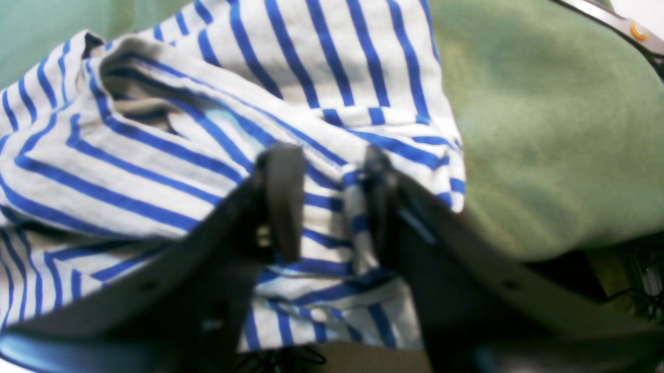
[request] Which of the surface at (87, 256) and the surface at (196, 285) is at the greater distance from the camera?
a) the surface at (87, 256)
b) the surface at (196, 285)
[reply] a
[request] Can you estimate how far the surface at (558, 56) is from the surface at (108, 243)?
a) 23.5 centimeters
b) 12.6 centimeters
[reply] a
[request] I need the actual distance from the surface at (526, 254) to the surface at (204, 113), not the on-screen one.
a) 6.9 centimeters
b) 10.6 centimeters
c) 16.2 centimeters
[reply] c
